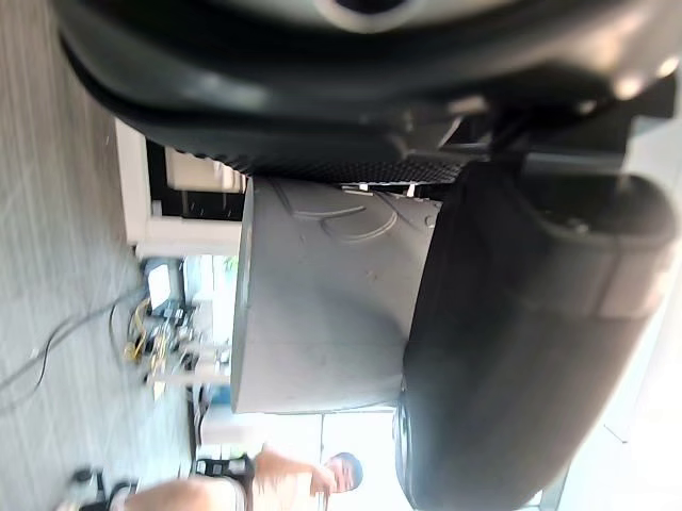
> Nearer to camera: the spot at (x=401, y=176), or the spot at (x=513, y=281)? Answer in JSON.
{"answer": "spot at (x=513, y=281)"}
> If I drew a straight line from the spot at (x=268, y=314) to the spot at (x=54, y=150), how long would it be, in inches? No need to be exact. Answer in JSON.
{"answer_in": 56}
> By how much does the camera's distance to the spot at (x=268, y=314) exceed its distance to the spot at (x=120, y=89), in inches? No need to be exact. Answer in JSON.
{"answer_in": 1}
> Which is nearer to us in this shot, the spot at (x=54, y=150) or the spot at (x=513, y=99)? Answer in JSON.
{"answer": "spot at (x=513, y=99)"}
